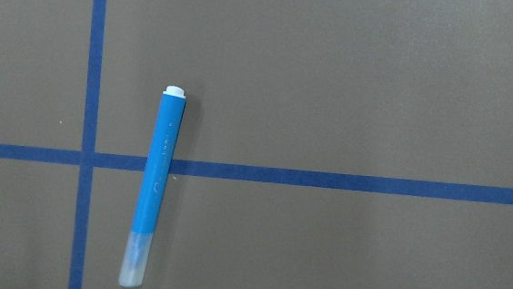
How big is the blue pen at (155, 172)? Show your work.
Physical size ≈ 13.4 cm
Endpoints: (128, 286), (176, 87)
Apparent size = √((176 − 128)² + (286 − 87)²) = 205 px
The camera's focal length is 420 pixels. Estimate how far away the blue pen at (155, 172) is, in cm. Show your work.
Depth = focal length × physical size / apparent size = 420 × 13.4 / 205 = 27.5 cm
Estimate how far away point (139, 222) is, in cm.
27.4
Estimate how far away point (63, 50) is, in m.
0.300
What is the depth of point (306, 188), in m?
0.273
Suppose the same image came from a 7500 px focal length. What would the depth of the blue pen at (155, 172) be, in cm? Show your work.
Depth = focal length × physical size / apparent size = 7500 × 13.4 / 205 = 490.2 cm
